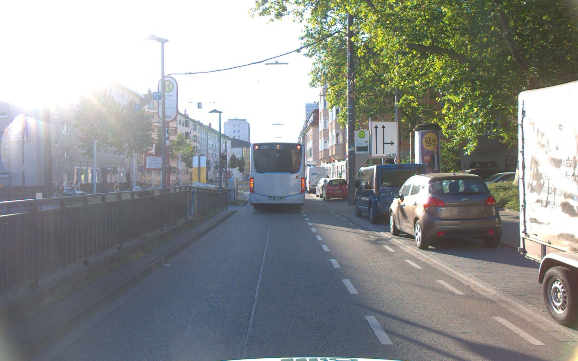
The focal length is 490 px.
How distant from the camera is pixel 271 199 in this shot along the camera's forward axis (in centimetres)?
2153

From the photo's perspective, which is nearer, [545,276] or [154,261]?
[545,276]

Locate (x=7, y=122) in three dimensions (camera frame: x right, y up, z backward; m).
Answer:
(-27.31, 5.03, -46.34)

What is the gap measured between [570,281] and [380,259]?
4480 millimetres

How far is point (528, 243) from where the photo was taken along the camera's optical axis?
20.7 ft

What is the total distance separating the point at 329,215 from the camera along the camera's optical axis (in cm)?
2044

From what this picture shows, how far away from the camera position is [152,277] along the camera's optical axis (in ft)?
24.8

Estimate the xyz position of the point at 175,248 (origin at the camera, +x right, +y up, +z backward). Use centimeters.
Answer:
(-241, -139, -990)

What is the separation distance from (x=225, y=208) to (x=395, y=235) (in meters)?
12.1

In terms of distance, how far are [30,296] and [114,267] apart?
2.36 meters

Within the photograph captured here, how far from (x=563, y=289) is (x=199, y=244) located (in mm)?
8189

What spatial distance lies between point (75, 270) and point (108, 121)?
30369 mm

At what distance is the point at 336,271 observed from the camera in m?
8.16

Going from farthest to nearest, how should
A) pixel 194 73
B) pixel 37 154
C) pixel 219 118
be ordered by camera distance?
pixel 37 154 > pixel 194 73 > pixel 219 118

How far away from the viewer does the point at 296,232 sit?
14.1 metres

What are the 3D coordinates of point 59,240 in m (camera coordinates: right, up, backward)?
(-2.82, -0.72, -5.86)

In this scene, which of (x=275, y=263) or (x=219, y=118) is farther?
(x=219, y=118)

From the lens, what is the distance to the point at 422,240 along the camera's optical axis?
418 inches

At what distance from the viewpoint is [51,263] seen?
5.62m

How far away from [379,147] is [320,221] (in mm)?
6198

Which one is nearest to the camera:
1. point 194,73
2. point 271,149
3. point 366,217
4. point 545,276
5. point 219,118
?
point 545,276

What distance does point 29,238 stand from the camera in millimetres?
5245
